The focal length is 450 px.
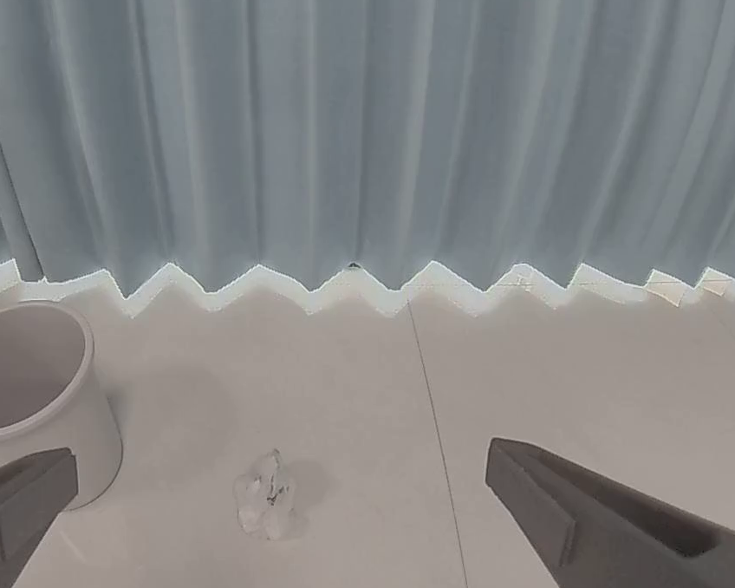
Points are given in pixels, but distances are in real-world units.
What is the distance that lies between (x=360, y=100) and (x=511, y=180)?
304mm

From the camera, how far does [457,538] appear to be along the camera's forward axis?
0.578 meters

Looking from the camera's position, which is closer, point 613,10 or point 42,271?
point 613,10

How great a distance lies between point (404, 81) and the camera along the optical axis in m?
0.661

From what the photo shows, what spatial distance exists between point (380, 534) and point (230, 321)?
47.9 centimetres

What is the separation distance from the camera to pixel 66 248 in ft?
2.658

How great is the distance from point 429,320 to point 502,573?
0.473 m

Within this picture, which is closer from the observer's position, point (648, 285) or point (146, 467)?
point (146, 467)

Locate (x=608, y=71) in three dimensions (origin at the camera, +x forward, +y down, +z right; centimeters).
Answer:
(68.2, -36.5, 42.9)

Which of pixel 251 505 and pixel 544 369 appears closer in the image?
pixel 251 505

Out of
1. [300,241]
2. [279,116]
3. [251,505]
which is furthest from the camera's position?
[300,241]

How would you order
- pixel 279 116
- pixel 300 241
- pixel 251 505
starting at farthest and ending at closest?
pixel 300 241, pixel 279 116, pixel 251 505

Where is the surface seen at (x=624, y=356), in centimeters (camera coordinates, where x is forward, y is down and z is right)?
(83.3, 12.9, 50.0)

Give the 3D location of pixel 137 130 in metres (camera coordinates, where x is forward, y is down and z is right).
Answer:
(0.719, -0.299, -0.423)

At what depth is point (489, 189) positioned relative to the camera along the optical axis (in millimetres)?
811

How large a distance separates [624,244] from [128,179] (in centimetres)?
102.8

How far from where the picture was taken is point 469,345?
2.783 feet

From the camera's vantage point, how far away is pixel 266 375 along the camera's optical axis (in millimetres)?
765

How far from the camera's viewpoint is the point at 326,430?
0.693 meters

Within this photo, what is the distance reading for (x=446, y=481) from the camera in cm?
64.2

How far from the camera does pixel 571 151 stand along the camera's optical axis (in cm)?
78.8

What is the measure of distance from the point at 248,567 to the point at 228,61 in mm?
761

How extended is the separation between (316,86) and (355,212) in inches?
10.58
